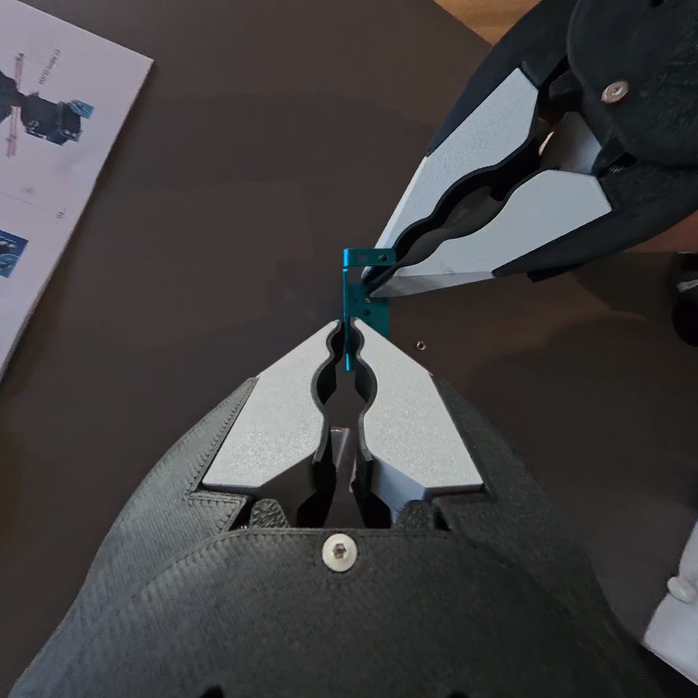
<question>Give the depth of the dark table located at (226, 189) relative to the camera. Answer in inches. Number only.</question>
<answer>6.7</answer>
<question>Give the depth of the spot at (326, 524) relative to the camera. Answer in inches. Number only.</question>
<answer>6.5</answer>
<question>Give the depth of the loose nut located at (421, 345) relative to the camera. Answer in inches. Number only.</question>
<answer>7.0</answer>
